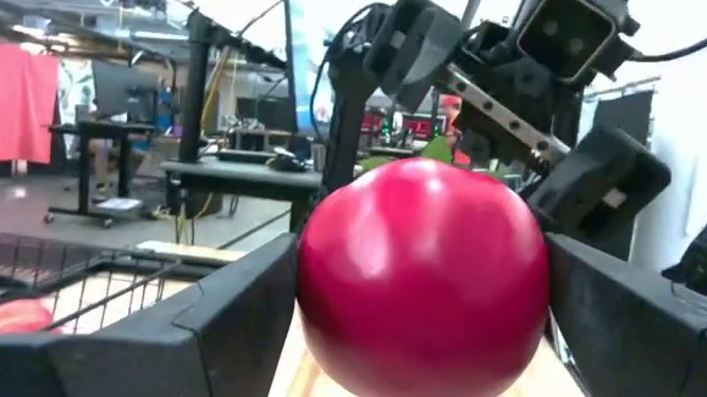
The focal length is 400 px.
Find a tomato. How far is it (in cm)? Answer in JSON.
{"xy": [424, 252], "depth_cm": 8.3}
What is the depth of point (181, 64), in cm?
495.2
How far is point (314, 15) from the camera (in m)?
1.062
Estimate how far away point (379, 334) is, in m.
0.083
